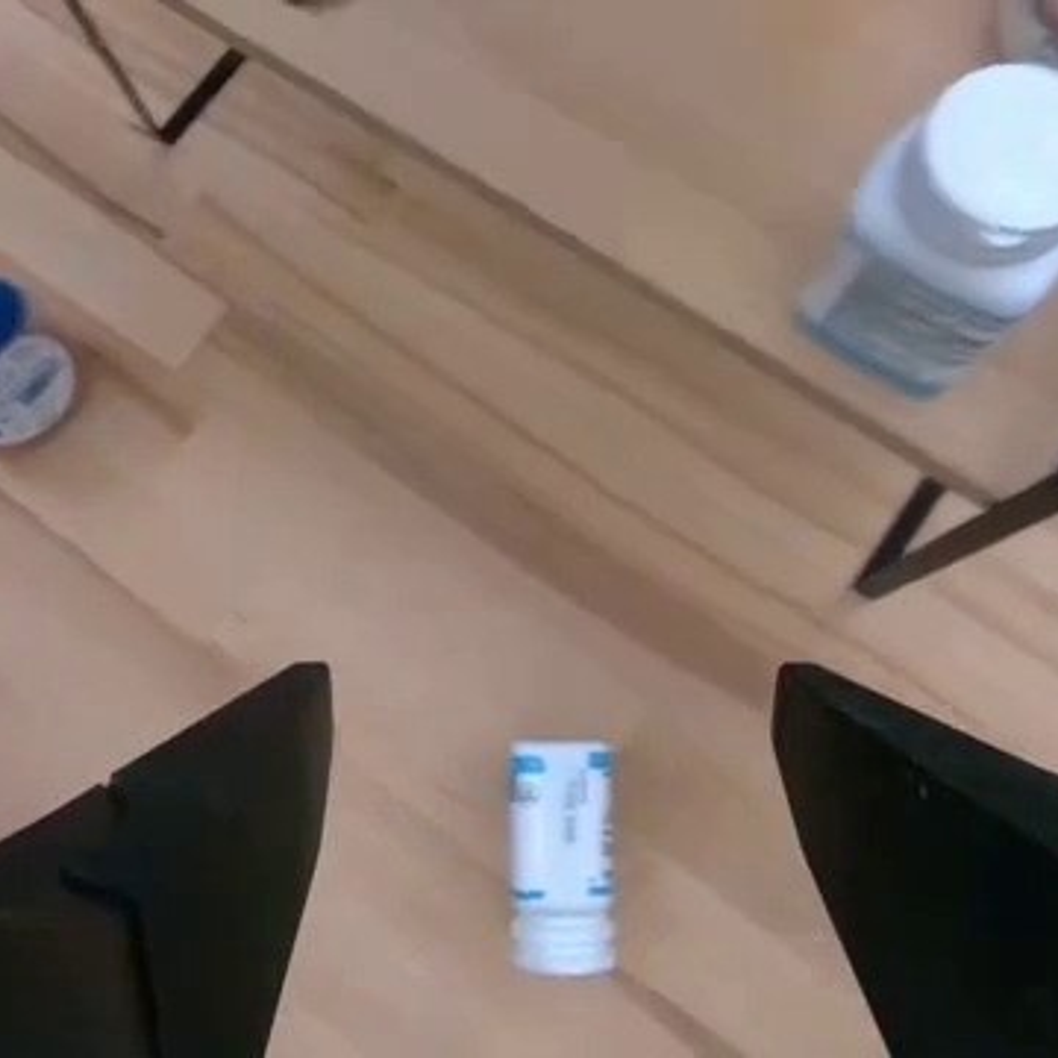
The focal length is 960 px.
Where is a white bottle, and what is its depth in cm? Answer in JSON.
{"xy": [562, 856], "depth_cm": 34.6}
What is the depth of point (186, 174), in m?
0.476
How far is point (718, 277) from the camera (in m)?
0.285
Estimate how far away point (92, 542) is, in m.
0.441
